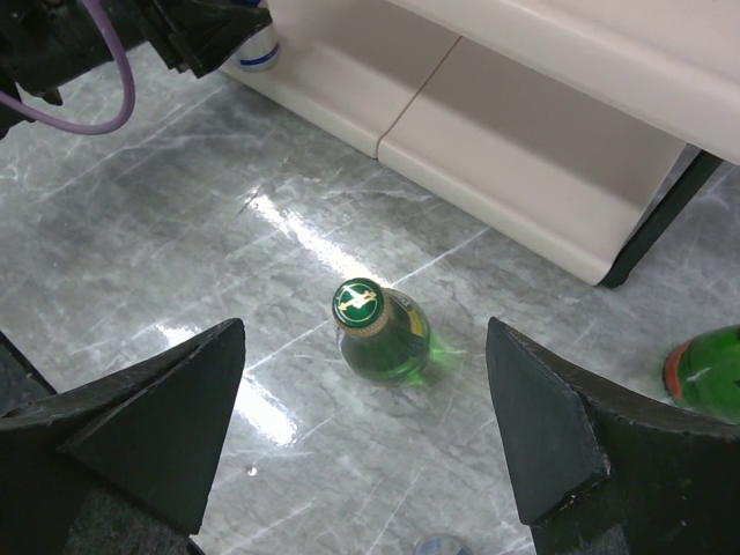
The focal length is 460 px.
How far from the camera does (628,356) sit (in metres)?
0.373

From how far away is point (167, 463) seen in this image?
0.096 m

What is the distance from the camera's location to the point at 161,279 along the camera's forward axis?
44.3cm

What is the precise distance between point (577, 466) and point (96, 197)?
534mm

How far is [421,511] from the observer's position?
360 millimetres

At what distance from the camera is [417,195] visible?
43.4 centimetres

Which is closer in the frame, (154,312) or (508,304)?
(508,304)

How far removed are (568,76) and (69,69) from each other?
0.374m

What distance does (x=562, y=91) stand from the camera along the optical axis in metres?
0.417

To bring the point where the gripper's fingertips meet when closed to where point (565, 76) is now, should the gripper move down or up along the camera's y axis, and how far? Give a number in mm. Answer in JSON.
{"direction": "up", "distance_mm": 111}

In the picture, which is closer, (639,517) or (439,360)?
(639,517)

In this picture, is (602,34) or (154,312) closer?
(602,34)

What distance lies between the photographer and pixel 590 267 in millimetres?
372

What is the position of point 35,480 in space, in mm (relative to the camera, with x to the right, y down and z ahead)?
(-46, 28, 60)

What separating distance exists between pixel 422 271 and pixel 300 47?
0.873 ft

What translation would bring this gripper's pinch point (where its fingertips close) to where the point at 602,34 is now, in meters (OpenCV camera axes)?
(0.103, -0.123, 0.046)

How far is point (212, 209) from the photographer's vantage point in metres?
0.457

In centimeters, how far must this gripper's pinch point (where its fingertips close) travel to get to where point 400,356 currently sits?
14.1

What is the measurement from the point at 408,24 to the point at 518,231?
243mm

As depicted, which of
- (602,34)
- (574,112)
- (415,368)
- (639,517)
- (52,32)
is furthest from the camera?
(574,112)

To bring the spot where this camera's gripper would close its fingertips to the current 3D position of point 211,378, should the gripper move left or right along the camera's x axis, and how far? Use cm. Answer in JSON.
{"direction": "left", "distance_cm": 3.9}

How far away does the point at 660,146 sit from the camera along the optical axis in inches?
15.37

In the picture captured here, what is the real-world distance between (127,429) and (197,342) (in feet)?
0.129

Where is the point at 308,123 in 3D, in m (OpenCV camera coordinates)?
(-0.073, -0.158, 0.471)

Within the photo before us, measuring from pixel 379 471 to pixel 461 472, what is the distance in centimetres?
6.7

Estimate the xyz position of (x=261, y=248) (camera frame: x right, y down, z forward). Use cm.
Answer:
(-11.3, -2.6, 43.9)

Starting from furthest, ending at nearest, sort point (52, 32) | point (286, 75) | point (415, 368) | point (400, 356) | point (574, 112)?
1. point (286, 75)
2. point (574, 112)
3. point (52, 32)
4. point (415, 368)
5. point (400, 356)
